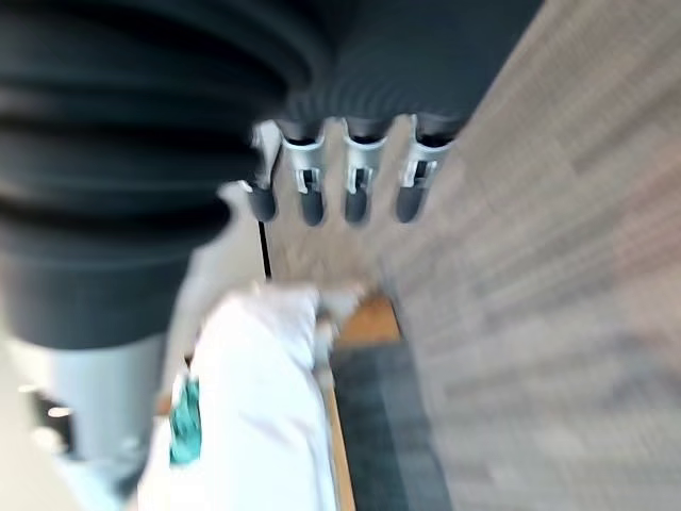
point (374, 399) depth (from camera): 112 cm
point (118, 428)-point (407, 44) closer to camera: point (407, 44)
measured depth of point (675, 224): 47 cm
farther from viewpoint point (507, 203) vs point (613, 418): point (507, 203)
distance from camera to point (658, 323): 49 cm
point-to-point distance point (407, 44)–point (118, 428): 17 cm
